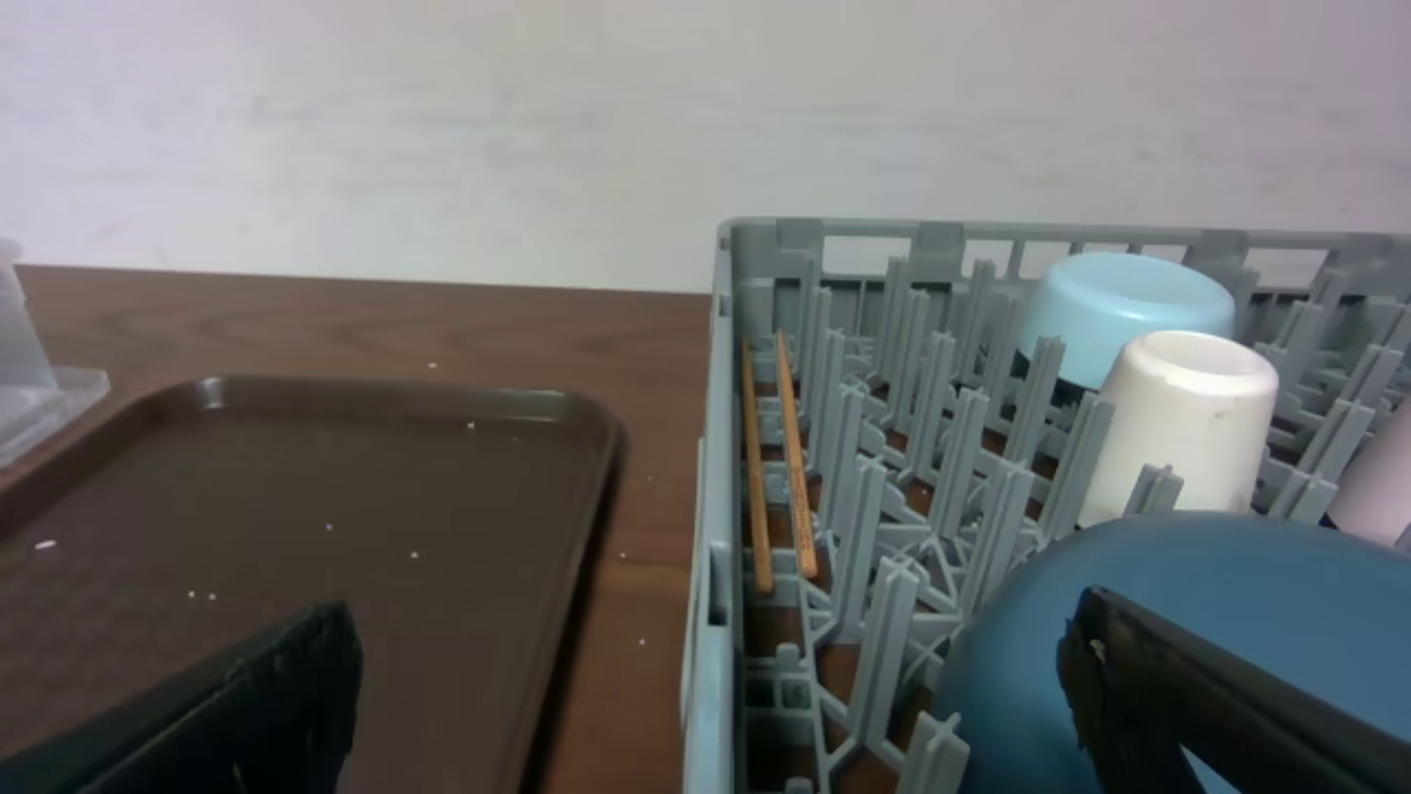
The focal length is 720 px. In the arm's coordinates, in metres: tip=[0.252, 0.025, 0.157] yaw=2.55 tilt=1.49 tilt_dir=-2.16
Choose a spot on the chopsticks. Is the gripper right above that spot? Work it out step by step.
Chopsticks: at (796, 477)
Going straight down, the gripper lands: below the picture
Error right in the picture ≈ 0.047 m
Error up in the picture ≈ 0.235 m
Picture right, in the arm's axes = (cos(yaw), sin(yaw)) = (cos(2.55), sin(2.55)) = (-0.830, 0.558)
Picture up, in the arm's axes = (-sin(yaw), cos(yaw)) = (-0.558, -0.830)
Move = error right × picture right + error up × picture up = 0.047 × (-0.830, 0.558) + 0.235 × (-0.558, -0.830) = (-0.170, -0.169) m
New position = tip + move = (0.252, 0.025) + (-0.170, -0.169) = (0.082, -0.144) m
Distance to move = √((-0.170)² + (-0.169)²) = 0.240 m
Lined up (within 0.02 m)? 0.240 ≥ 0.02, so no
